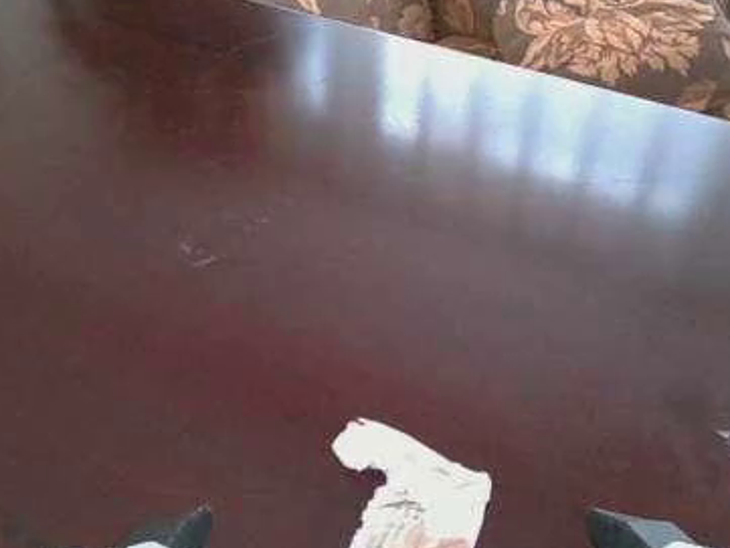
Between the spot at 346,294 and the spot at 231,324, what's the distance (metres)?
0.047
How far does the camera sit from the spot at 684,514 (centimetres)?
23.7
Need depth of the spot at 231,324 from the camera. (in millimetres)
299
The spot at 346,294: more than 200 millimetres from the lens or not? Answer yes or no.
yes
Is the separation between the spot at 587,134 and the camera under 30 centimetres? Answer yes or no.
no
